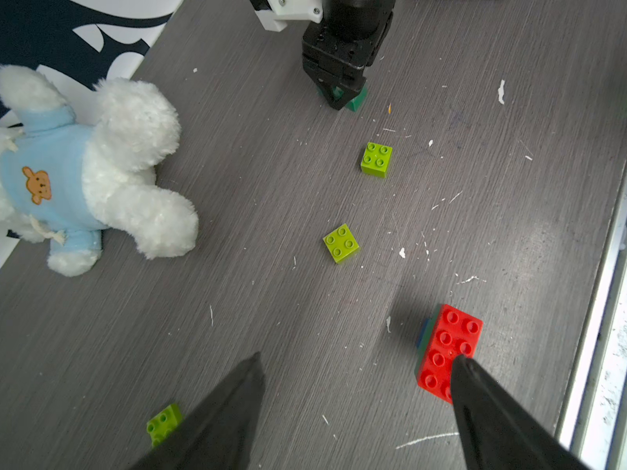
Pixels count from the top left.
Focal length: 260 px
Question: Ignoring left-right and up-down, how far ahead of the fingers along the gripper's axis is the teddy bear at 61,178, in cm? Number only.
Answer: 22.2

Question: If the jaws kept going straight ahead, would they pass within 4 cm of the small lime brick at 341,242?
Answer: Nope.

Question: Is the small lime brick at 341,242 beyond where the jaws end up after a 30 cm advance along their pointing direction?
Answer: Nope.

Question: With 5 cm more along my pointing direction, would I still be short of the red block at 455,333?
Answer: Yep.

